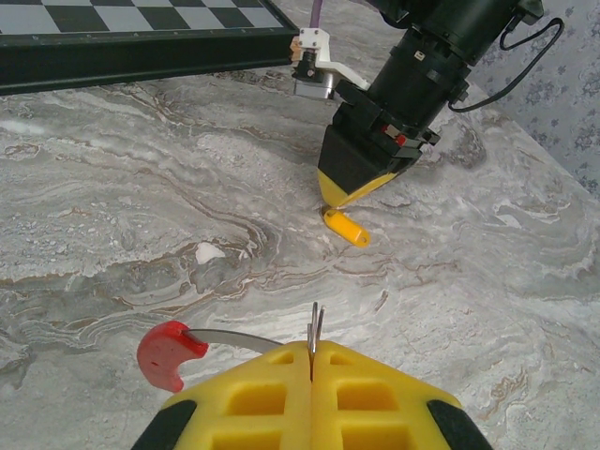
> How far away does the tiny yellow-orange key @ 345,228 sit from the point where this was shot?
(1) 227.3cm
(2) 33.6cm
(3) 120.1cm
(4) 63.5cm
(2) 33.6cm
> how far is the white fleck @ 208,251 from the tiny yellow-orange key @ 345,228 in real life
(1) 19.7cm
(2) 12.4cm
(2) 12.4cm
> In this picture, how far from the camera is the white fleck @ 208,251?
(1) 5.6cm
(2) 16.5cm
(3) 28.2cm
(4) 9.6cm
(3) 28.2cm
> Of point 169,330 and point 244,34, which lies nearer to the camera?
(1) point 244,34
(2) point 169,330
(2) point 169,330
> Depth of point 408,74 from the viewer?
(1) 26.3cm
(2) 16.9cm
(1) 26.3cm
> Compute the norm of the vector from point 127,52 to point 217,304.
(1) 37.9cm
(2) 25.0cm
(2) 25.0cm
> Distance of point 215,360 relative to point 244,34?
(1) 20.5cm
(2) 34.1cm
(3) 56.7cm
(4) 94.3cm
(2) 34.1cm
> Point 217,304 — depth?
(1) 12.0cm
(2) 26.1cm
(2) 26.1cm
